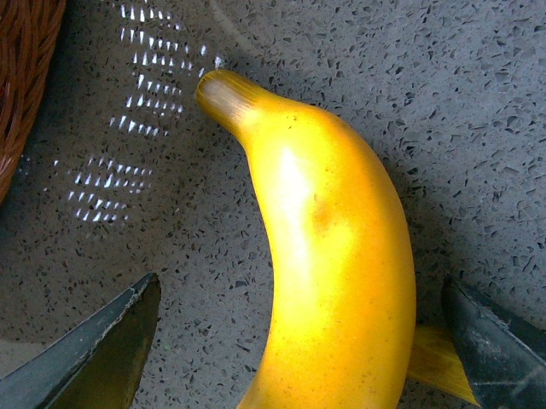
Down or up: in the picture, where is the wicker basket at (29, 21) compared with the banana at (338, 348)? up
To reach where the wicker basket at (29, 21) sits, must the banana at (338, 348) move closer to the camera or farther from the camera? farther
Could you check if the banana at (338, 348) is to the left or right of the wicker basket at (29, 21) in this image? right
